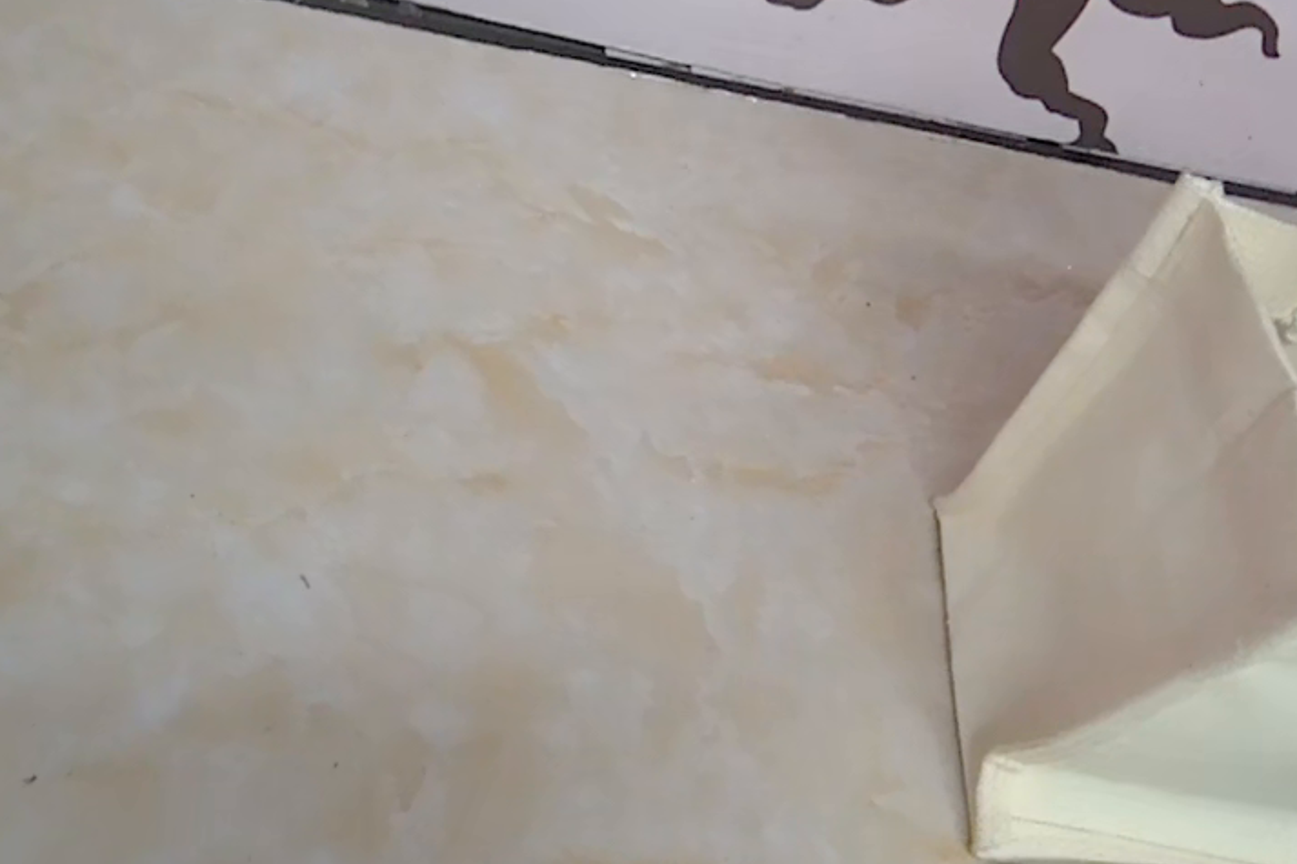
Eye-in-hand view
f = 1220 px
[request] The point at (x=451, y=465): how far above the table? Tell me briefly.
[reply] Its height is 0 millimeters.
